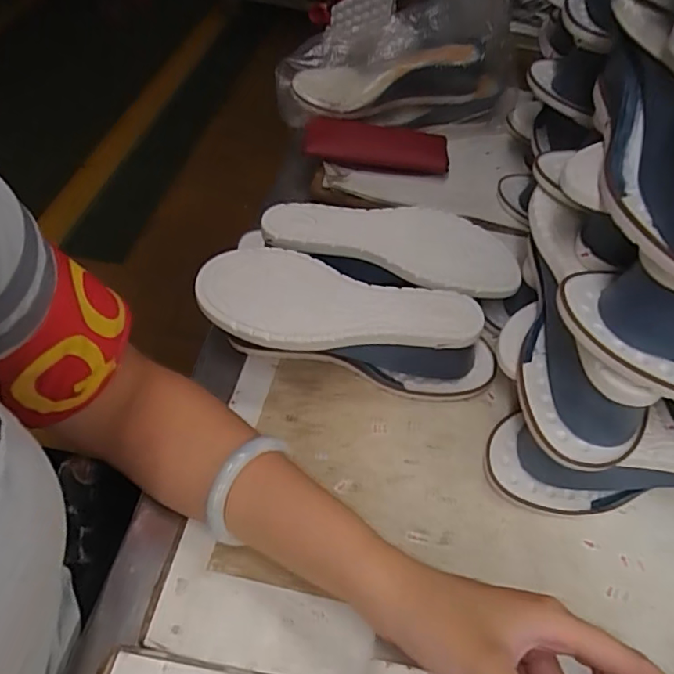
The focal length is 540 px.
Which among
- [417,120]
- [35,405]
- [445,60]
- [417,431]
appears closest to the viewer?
[35,405]

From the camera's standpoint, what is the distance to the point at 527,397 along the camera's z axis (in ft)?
1.216

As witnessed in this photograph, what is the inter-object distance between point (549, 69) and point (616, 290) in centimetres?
29.6

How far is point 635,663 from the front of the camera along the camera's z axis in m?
0.271

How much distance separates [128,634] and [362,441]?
201 mm

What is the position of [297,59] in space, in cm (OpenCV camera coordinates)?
(-4.8, -34.0, 64.1)

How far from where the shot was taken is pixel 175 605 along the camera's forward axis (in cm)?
37.2

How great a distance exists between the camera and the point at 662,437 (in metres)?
0.363

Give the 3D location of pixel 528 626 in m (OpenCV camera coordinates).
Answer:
(0.099, 0.148, 0.280)

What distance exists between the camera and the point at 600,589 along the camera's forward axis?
377 mm

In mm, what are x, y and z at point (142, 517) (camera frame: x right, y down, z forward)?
(-144, 132, 415)

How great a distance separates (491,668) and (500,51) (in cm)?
59.2

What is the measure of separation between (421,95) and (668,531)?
50.9 centimetres

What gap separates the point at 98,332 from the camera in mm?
339

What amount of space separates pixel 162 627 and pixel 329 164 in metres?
0.455

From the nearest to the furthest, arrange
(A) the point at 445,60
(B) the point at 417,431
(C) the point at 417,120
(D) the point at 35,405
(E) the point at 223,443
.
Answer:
(D) the point at 35,405 < (E) the point at 223,443 < (B) the point at 417,431 < (A) the point at 445,60 < (C) the point at 417,120

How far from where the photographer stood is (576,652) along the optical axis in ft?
0.913

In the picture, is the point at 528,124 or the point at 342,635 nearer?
the point at 342,635

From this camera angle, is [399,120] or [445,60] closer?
[445,60]

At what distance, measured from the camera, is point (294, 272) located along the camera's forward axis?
0.449 metres

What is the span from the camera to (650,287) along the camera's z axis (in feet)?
0.965

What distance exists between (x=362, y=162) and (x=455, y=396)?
0.993 feet

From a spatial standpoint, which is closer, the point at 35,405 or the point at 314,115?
the point at 35,405
